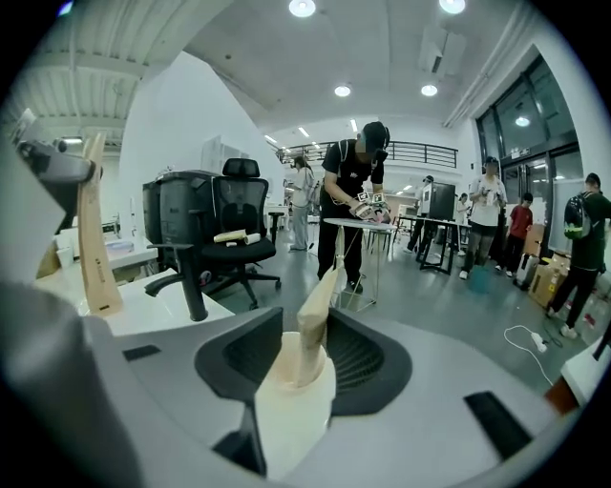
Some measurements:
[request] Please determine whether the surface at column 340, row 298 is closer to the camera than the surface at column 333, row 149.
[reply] No
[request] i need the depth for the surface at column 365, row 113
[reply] ~4.41 m
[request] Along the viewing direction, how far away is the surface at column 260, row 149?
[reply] ~3.41 m
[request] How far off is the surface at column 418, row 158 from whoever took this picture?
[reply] ~3.92 m
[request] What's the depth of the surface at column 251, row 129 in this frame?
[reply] ~3.00 m
